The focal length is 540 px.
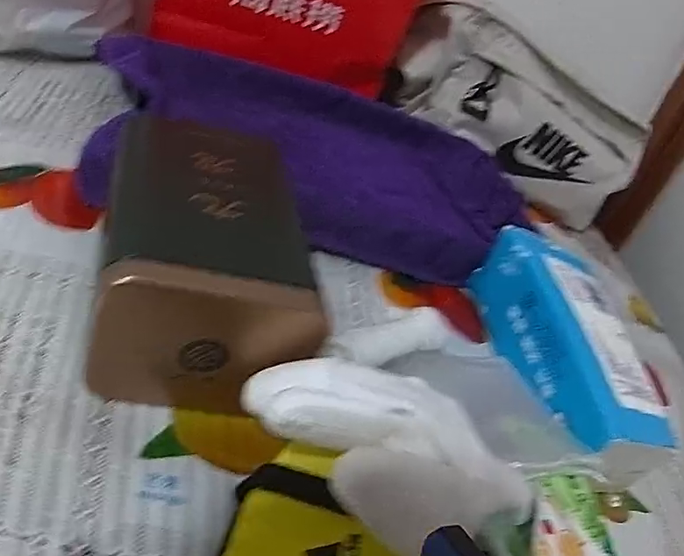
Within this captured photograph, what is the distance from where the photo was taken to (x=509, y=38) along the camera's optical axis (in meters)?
0.512

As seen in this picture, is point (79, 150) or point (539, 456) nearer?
point (539, 456)

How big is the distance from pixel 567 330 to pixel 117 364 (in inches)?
9.23

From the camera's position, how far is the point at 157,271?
0.160 metres

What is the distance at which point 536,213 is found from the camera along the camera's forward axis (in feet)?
1.997

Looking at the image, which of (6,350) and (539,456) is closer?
(6,350)

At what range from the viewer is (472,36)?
0.514 meters

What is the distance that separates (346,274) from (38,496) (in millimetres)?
214

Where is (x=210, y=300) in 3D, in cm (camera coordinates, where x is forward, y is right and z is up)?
(16.7, -4.1, -0.7)

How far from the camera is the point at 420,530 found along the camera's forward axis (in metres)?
0.130

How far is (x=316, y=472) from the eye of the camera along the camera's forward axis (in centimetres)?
17.5

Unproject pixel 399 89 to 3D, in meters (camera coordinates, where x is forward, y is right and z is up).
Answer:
(0.558, 0.070, 0.203)

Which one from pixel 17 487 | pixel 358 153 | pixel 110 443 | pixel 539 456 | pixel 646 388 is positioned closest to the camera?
pixel 17 487

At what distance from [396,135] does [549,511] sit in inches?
15.54

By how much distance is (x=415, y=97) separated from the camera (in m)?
0.563

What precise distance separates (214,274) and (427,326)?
13.4cm

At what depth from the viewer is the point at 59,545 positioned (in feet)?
0.444

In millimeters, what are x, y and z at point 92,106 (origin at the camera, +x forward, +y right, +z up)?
(348, -171, 131)

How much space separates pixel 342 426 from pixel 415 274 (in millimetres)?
203

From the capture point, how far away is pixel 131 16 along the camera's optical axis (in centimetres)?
43.4

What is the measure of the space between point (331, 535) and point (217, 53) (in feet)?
1.287

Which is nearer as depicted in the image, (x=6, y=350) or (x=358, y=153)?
(x=6, y=350)

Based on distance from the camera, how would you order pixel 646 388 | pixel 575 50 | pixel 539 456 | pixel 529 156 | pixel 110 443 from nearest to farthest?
pixel 110 443, pixel 539 456, pixel 646 388, pixel 529 156, pixel 575 50
